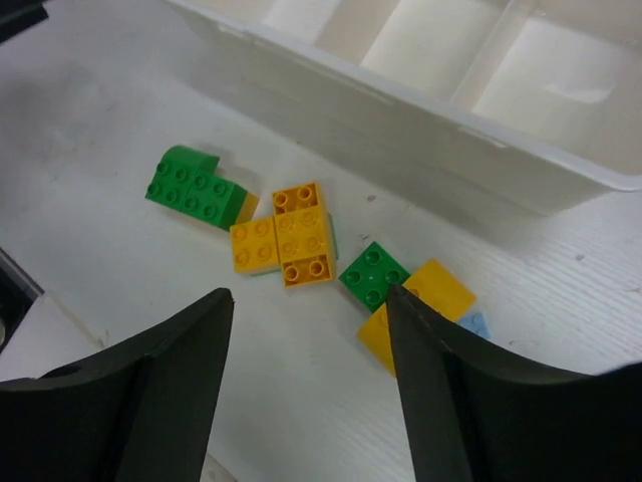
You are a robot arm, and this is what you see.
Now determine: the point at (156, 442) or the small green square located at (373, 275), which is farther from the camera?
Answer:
small green square located at (373, 275)
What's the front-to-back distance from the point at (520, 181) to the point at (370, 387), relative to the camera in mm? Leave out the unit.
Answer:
46
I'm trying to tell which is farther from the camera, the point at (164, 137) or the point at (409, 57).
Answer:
point at (164, 137)
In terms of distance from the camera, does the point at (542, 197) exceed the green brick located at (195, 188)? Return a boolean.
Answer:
false
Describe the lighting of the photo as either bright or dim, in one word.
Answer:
Dim
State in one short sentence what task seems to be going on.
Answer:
A gripper seems to be picking up toy building bricks beside a white container.
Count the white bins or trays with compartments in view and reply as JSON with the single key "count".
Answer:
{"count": 1}
